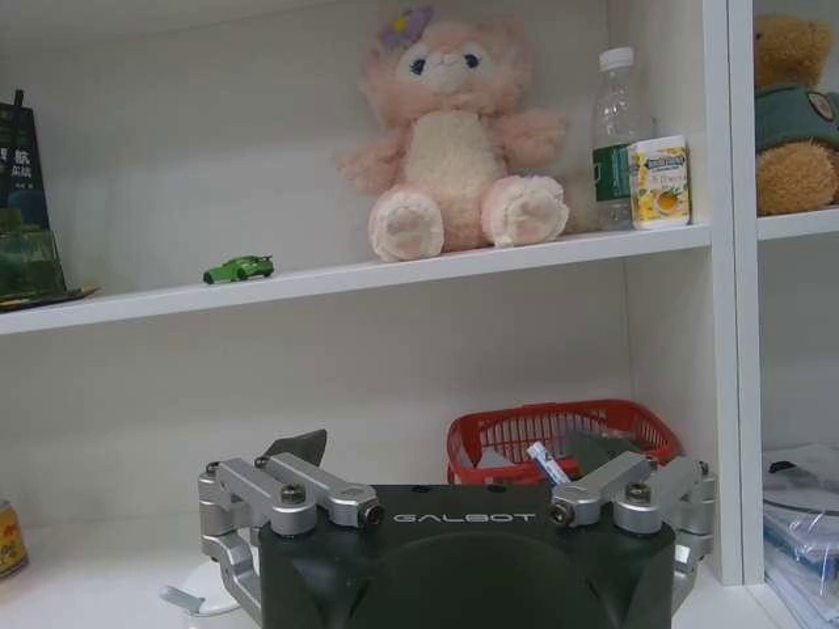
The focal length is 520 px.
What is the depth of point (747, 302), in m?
0.44
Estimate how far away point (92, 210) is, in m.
0.71
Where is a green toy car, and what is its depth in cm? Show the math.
Pixel: (239, 269)
Endpoints: (204, 273), (273, 265)
Span in the image = sqrt((273 - 204)^2 + (273 - 265)^2) = 69 px
Real span ≈ 7.7 cm
Depth = focal length * real span / span in the image = 520 * 7.7 / 69 = 58.0 cm
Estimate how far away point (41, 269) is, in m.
0.61
